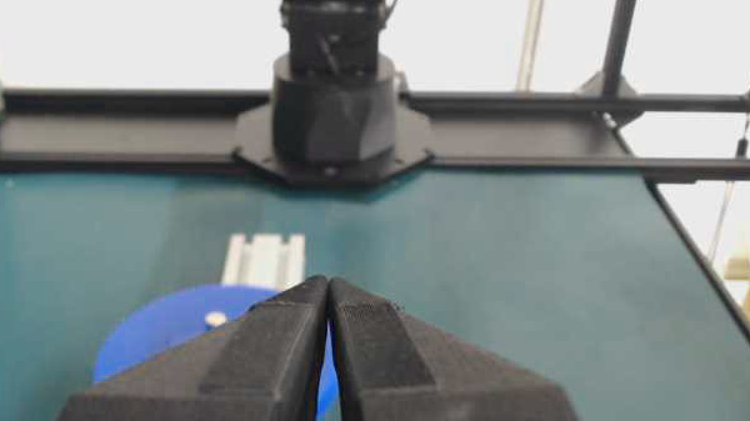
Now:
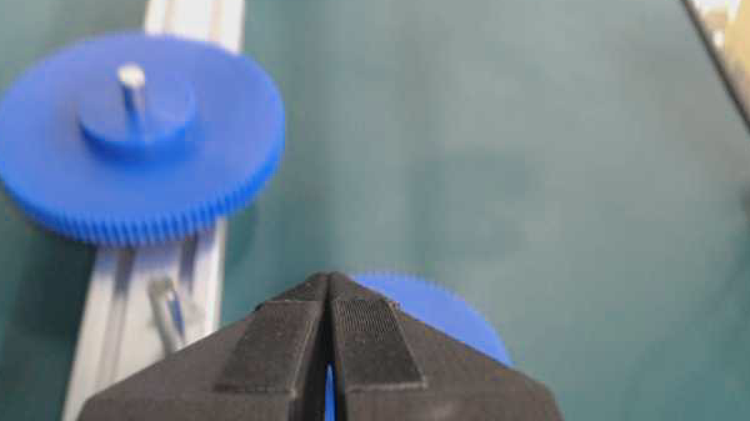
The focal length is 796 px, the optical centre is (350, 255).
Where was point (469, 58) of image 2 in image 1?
[499, 296]
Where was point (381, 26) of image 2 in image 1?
[422, 274]
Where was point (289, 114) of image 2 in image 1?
hidden
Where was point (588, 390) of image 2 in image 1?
out of view
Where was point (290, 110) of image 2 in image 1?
hidden
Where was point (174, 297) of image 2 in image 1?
out of view
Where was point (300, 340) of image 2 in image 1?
on the gripper
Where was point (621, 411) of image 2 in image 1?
out of view
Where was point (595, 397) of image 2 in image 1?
out of view
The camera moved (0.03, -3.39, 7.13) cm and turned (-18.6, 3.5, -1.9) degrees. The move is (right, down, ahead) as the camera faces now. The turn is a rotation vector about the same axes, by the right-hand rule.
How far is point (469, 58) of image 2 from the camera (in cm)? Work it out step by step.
Match in image 1: (499, 296)
Lens distortion: small
With the camera's turn undone = (499, 296) rotated by (18.6, -3.5, 1.9) degrees = (456, 37)
Parallax in y = 37 - 58 = -21 px
Pixels from centre = 37 - 255 = -218 px
Depth = (focal length × move down - pixels from centre × move ahead) / parallax = (796 × (-3.39) - (-218) × 7.13) / (-21) = (-2698.44 - (-1554.34)) / (-21) = -1144.1 / (-21) = 54.5 cm
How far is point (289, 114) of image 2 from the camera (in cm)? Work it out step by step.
Match in image 1: hidden, so can't triangulate
Estimated depth ≈ 50.9 cm
